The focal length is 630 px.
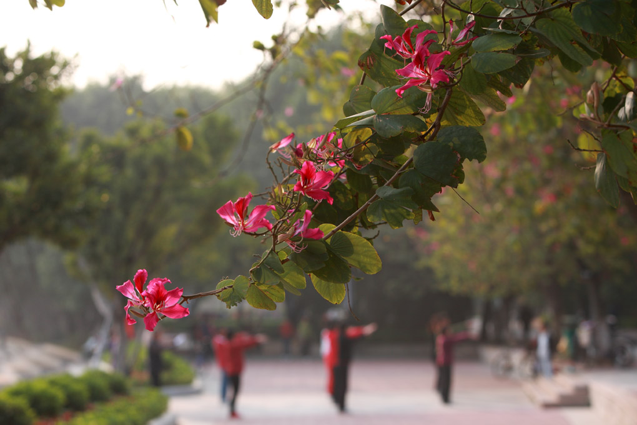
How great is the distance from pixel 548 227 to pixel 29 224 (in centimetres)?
980

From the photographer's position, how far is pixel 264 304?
155 centimetres

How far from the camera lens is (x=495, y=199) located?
43.4 ft

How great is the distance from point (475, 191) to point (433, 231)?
10363 mm

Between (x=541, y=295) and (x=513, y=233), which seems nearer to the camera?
(x=513, y=233)

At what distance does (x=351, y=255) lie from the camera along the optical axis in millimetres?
1560

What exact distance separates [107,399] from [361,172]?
987cm

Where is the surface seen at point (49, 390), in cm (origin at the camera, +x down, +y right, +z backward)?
(232, -352, -821)

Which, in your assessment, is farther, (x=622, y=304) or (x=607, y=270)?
(x=622, y=304)

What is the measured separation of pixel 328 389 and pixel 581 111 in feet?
37.4

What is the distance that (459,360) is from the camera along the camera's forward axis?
2702 cm

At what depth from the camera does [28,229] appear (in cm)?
734

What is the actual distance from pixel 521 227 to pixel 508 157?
2514 millimetres

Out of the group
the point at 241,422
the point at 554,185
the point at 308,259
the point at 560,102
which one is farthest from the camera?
the point at 241,422

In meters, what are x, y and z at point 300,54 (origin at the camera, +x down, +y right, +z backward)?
(-1.51, -0.18, -6.00)

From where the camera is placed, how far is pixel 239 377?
12.2m

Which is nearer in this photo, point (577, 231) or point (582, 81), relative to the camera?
point (582, 81)

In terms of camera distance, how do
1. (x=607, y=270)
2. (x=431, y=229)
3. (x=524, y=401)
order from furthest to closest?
(x=431, y=229) > (x=607, y=270) > (x=524, y=401)

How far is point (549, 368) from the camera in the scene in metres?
15.1

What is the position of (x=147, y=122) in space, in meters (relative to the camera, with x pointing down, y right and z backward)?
(-2.69, -5.10, -18.75)

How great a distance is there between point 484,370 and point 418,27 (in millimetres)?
21995

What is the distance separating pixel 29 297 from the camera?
1393 inches

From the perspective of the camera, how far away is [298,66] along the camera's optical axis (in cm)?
942
